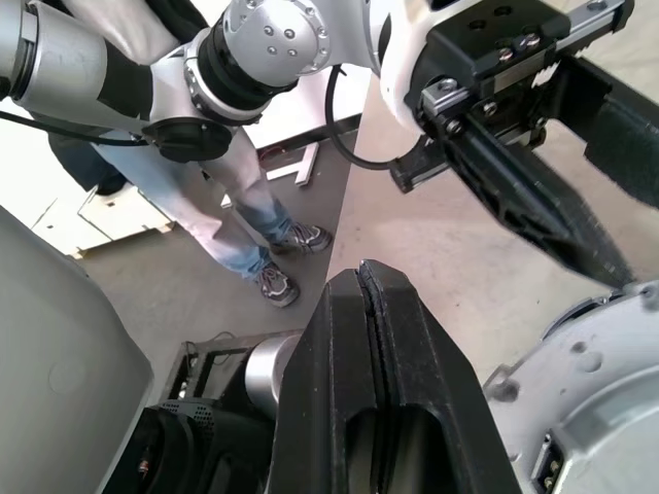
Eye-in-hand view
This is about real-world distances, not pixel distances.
The straight-line distance between the point at (220, 22) and the point at (353, 214) is 165 millimetres.
Seen from the camera, the point at (220, 22) lies at a depth of 256 millimetres.
The range offset of the point at (135, 388) beyond the point at (424, 157) is 96 millimetres.
From the viewpoint of this photo, the point at (348, 352) is 64 millimetres away.
